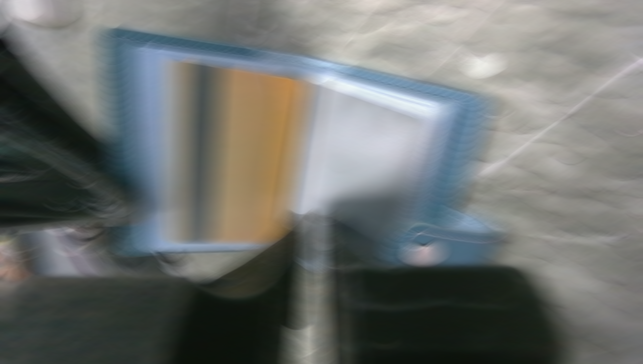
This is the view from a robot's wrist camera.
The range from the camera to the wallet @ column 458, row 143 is eleven centimetres.
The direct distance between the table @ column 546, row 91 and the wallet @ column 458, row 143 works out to three centimetres.
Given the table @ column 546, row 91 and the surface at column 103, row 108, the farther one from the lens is the surface at column 103, row 108.
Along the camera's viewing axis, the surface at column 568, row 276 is eleven centimetres out.
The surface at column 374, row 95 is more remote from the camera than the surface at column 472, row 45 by two centimetres.
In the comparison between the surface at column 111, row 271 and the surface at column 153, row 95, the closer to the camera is the surface at column 153, row 95.
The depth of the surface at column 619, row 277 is ten centimetres.
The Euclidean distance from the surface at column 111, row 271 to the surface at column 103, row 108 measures twenty centimetres.
